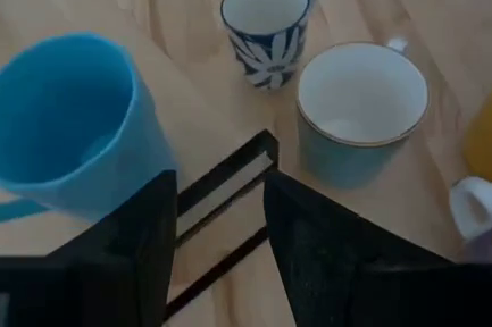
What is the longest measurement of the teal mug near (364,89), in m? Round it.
0.12 m.

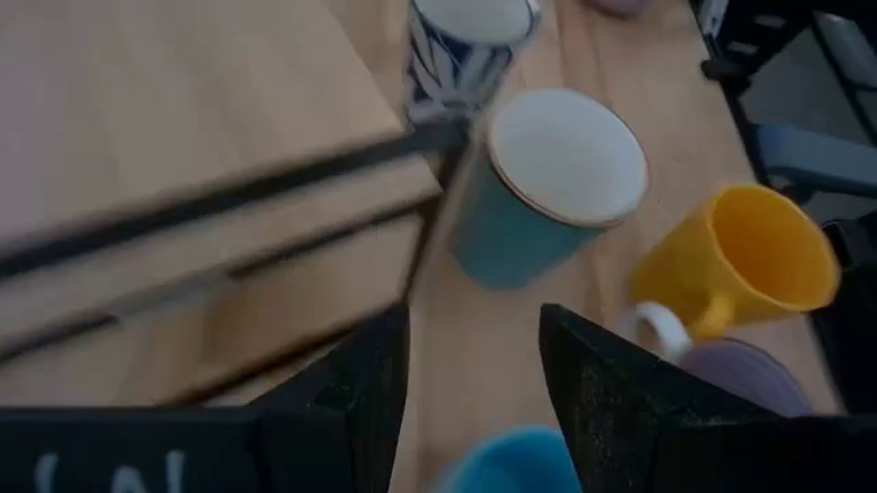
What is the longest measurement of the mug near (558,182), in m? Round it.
0.12 m.

